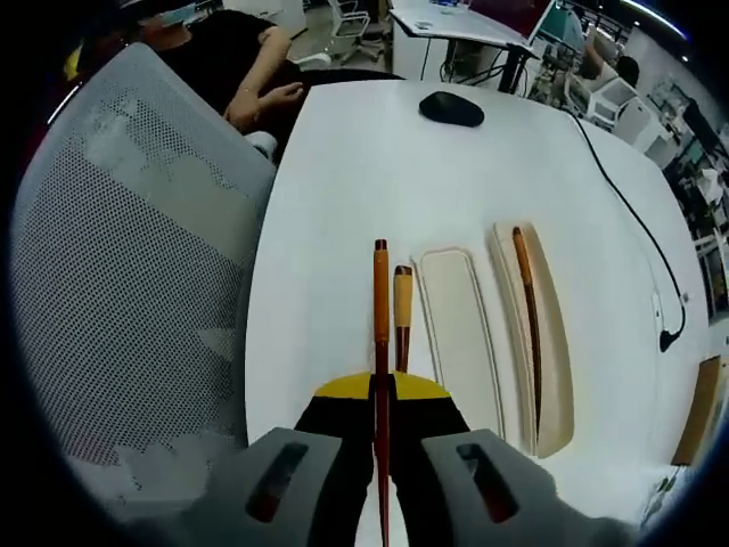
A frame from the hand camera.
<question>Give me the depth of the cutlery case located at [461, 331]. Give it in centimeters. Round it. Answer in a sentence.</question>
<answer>Seen from the camera, the cutlery case located at [461, 331] lies at a depth of 20 centimeters.</answer>
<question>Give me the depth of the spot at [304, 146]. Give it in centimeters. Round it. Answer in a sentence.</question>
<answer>Seen from the camera, the spot at [304, 146] lies at a depth of 29 centimeters.</answer>
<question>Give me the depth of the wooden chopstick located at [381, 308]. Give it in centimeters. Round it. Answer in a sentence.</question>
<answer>Seen from the camera, the wooden chopstick located at [381, 308] lies at a depth of 14 centimeters.</answer>
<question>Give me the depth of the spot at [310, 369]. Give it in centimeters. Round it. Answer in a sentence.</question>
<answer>Seen from the camera, the spot at [310, 369] lies at a depth of 19 centimeters.</answer>
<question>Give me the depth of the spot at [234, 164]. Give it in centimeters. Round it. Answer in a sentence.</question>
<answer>Seen from the camera, the spot at [234, 164] lies at a depth of 22 centimeters.</answer>
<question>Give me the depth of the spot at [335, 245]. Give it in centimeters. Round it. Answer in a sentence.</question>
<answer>Seen from the camera, the spot at [335, 245] lies at a depth of 23 centimeters.</answer>
